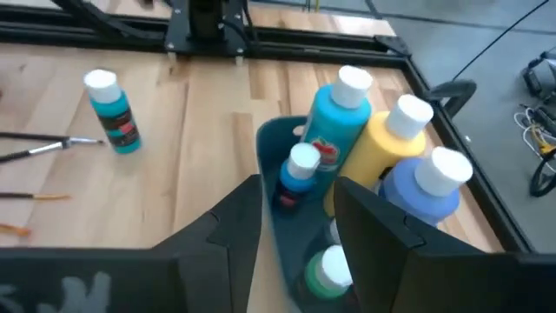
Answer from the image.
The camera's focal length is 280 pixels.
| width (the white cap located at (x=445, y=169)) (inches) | 1.3 |
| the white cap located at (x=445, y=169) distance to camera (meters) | 0.176 |
